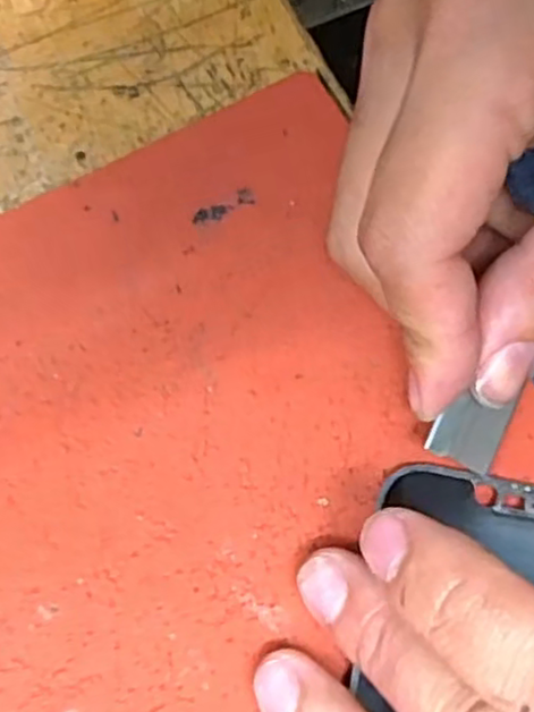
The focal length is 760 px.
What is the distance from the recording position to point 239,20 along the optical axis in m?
0.23

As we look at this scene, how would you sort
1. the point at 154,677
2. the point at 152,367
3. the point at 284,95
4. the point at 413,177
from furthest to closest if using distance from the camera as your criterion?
the point at 284,95
the point at 152,367
the point at 154,677
the point at 413,177

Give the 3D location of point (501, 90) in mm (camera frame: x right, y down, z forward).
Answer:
(42, -48, 133)

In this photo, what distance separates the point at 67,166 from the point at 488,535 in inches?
5.93

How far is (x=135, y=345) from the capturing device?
0.20 m

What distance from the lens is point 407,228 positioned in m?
0.14

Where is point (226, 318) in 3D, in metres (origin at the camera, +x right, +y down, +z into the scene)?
(-0.011, -0.010, 0.197)

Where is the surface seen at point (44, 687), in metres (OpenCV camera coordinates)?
(-0.048, 0.071, 0.174)

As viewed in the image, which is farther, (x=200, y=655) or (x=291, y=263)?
(x=291, y=263)

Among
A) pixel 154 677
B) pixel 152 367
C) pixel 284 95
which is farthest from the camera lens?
pixel 284 95

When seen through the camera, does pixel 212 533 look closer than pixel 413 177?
No

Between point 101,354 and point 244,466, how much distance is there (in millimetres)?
47

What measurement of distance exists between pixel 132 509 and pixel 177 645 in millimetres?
31

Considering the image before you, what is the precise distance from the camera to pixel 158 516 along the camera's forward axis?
18.4 centimetres

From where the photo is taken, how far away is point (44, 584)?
181 millimetres

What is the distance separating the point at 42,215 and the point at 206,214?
0.05 meters

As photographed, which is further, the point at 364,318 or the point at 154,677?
the point at 364,318

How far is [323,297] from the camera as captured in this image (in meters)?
0.20

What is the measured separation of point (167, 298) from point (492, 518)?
95 millimetres

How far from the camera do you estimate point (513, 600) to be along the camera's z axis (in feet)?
0.41

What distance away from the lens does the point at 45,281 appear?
0.665 ft

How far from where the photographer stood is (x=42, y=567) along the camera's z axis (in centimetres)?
18.2

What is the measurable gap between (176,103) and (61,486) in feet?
0.38
